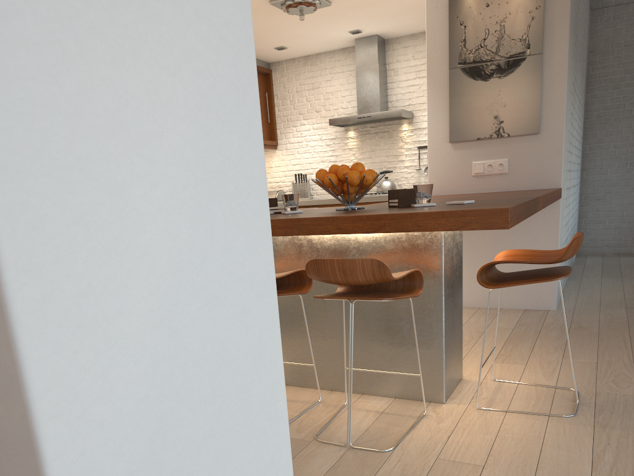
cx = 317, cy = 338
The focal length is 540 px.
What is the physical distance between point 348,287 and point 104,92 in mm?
1929

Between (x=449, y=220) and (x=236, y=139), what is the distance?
4.37ft

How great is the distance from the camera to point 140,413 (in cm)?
62

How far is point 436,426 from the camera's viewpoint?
2.35 meters

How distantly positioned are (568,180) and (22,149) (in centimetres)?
484

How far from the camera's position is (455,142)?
421cm

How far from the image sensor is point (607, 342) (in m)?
3.32

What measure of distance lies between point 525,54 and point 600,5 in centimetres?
352

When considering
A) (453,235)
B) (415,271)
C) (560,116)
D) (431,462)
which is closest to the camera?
(431,462)

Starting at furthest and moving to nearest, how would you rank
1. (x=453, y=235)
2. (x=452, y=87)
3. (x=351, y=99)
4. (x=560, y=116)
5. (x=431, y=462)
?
1. (x=351, y=99)
2. (x=452, y=87)
3. (x=560, y=116)
4. (x=453, y=235)
5. (x=431, y=462)

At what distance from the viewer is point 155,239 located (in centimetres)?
63

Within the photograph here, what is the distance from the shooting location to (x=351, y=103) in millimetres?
7253

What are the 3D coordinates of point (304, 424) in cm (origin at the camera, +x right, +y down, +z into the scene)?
(-5, 39, 245)

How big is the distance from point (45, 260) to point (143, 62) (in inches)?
10.1

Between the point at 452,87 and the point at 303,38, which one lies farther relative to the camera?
the point at 303,38

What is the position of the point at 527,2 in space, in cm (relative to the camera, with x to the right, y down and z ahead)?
(146, -232, 373)

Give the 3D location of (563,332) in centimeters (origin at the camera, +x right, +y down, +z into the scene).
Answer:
(164, -4, 359)

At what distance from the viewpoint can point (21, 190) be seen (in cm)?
48

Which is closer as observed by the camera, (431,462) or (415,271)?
(431,462)

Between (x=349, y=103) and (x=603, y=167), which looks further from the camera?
(x=349, y=103)

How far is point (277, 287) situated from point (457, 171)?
2.38 metres

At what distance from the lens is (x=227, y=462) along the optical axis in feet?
2.56

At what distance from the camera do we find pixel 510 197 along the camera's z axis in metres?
2.80
